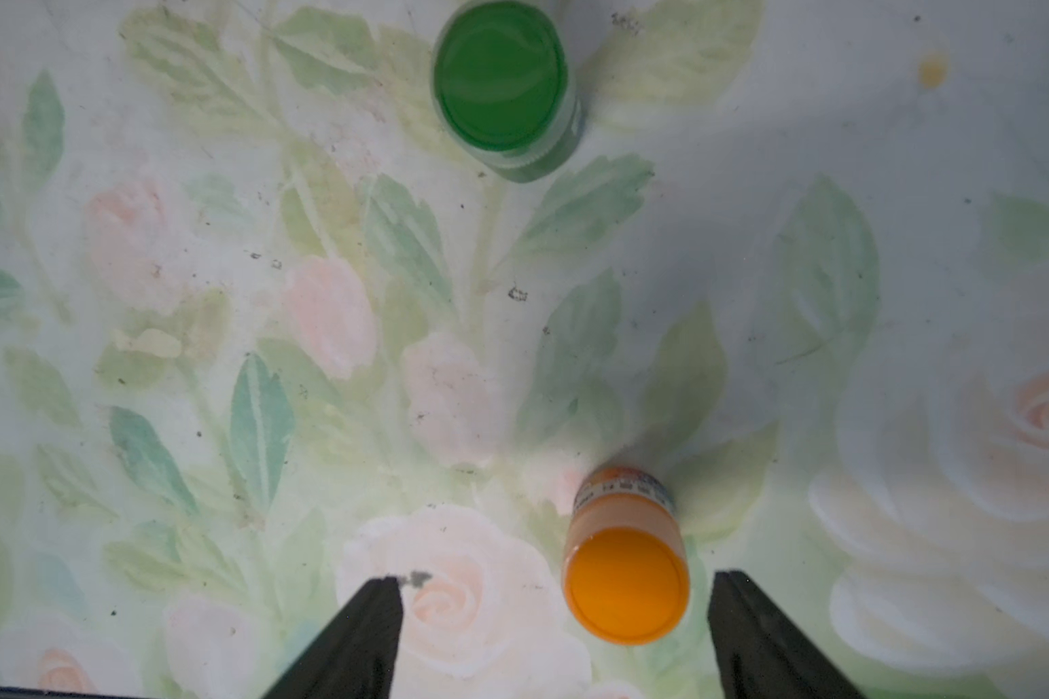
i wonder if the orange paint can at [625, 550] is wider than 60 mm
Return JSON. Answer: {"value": false}
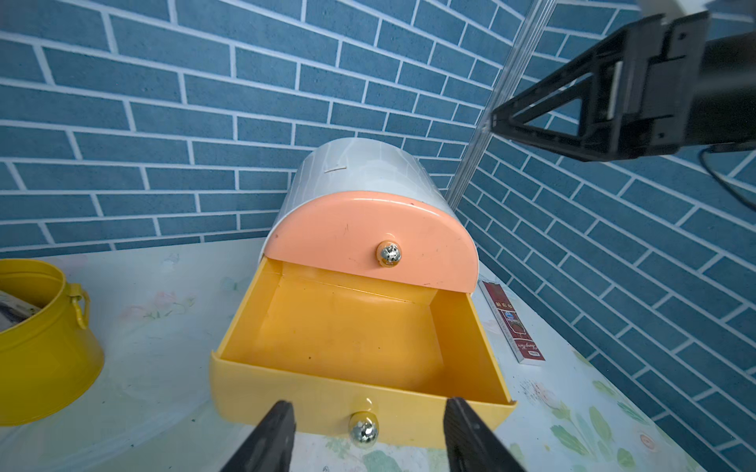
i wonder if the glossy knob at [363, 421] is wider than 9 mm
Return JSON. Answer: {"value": true}
